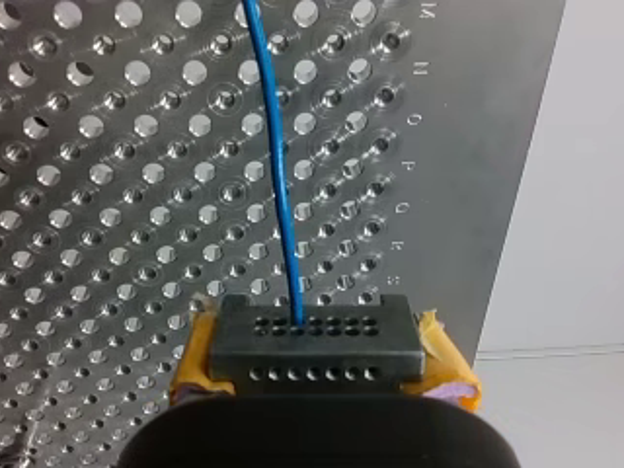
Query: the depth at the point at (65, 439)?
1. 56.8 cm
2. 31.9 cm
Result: 2
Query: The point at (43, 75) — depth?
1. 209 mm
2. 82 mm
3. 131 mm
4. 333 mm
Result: 1
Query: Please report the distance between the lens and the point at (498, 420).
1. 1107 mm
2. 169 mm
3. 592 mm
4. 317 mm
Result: 1
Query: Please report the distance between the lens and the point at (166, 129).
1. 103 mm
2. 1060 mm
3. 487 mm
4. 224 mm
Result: 4
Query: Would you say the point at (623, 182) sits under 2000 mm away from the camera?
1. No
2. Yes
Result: 2
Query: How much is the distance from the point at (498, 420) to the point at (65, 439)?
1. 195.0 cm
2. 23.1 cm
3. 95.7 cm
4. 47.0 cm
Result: 3
